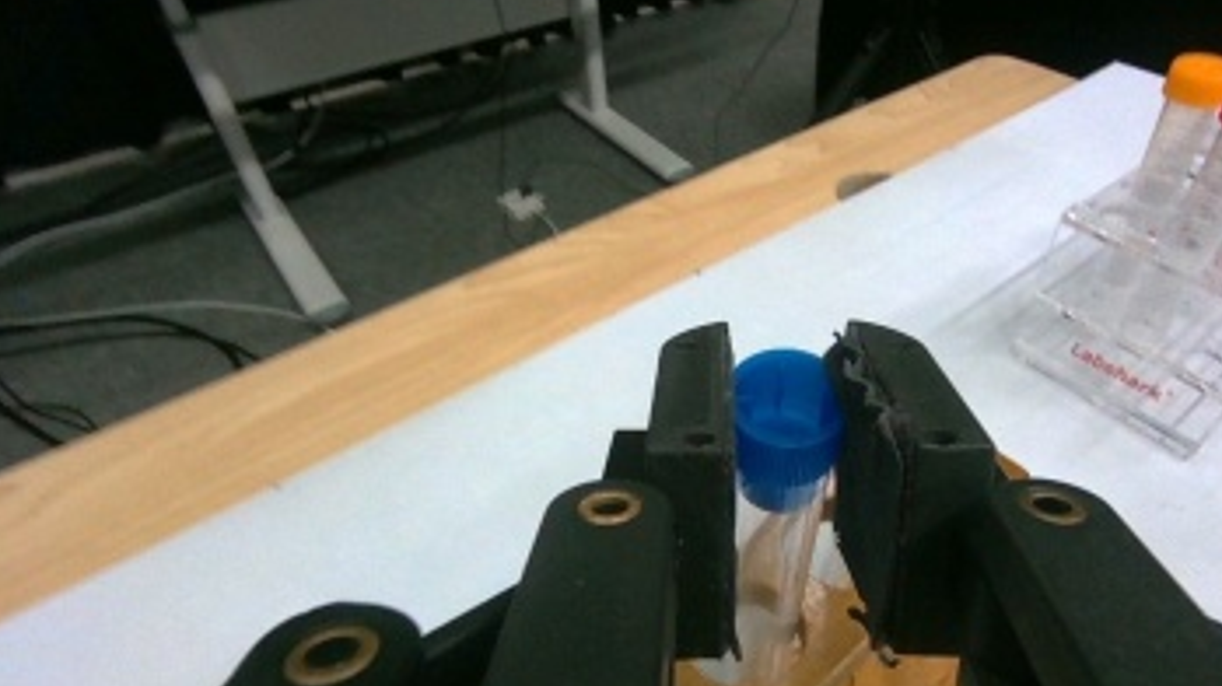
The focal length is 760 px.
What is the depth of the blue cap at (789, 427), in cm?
10.1
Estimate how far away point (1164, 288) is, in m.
0.27
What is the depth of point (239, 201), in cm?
157.3
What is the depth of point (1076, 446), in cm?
29.2
